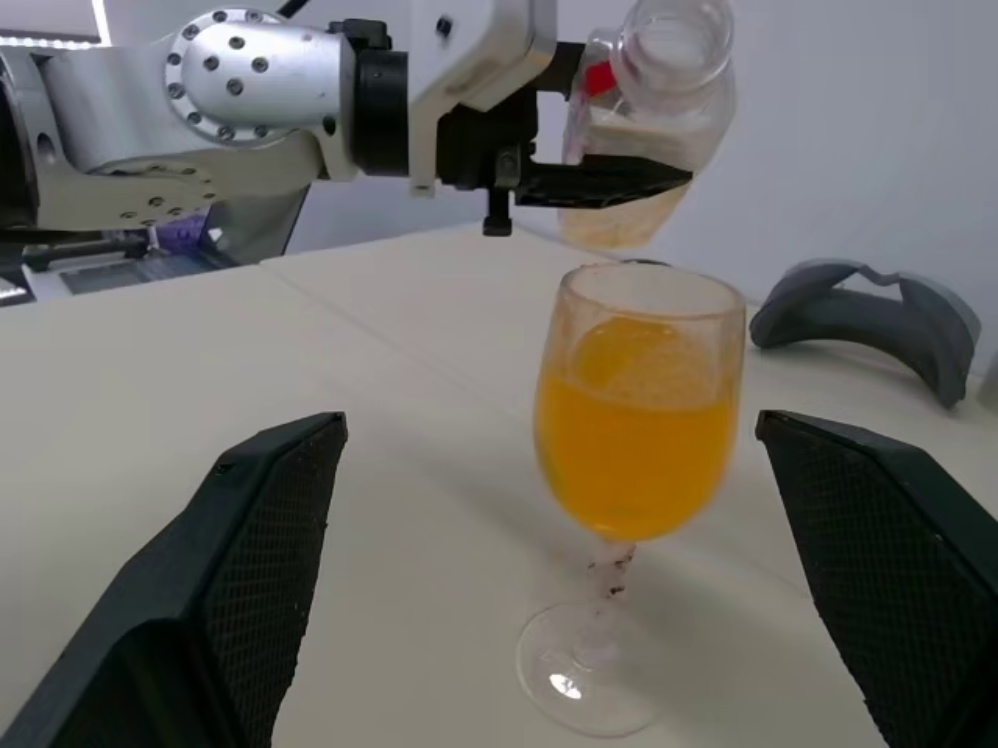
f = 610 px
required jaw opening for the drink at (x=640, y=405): 62 mm
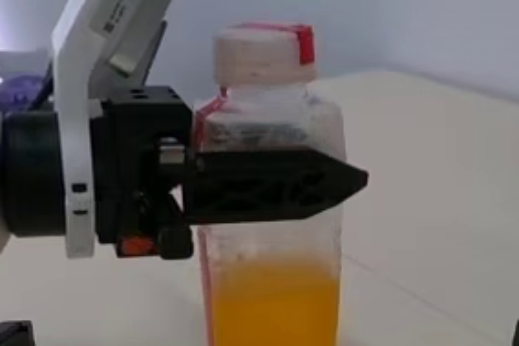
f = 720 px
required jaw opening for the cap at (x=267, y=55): 22 mm
